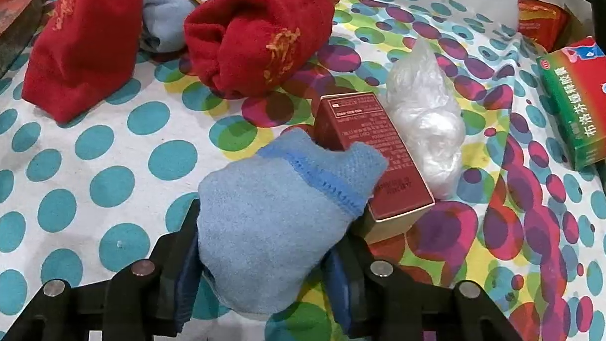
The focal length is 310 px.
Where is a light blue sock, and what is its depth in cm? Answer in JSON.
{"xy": [272, 213], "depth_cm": 8.5}
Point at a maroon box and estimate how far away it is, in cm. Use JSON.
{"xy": [347, 118], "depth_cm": 12.2}
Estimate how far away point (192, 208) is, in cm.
10.4
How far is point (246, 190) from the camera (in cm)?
9.1
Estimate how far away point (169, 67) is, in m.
0.19
